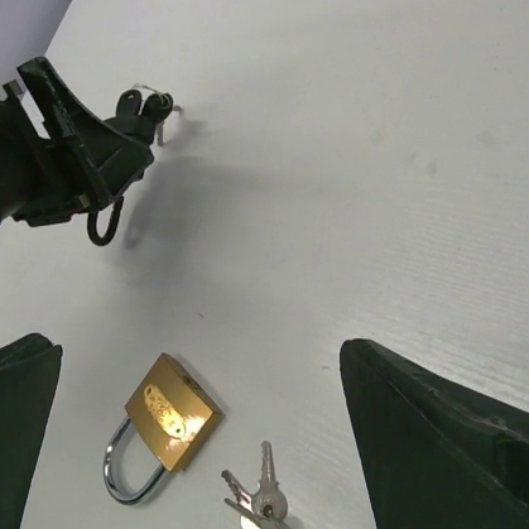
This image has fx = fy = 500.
Suppose the brass padlock at pixel (174, 416) leans over sideways onto the key at pixel (269, 504). Which side of the brass padlock at pixel (174, 416) should be propped, left or right, camera's view? right
Of the two ends of the x-interval covering the key at pixel (269, 504) and the brass padlock at pixel (174, 416), which, left or right, is set by the key at pixel (269, 504)? right
